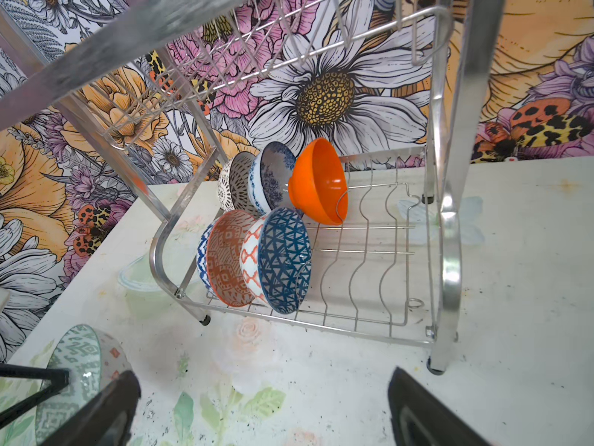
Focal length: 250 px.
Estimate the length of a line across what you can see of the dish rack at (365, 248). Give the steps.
Real span ≈ 33.6 cm
Opposite edges: (80, 132), (463, 186)
Span in pixels = √((463 - 80)² + (186 - 132)²) = 387 px
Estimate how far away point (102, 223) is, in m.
0.756
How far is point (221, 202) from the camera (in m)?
0.384
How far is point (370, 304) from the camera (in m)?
0.328
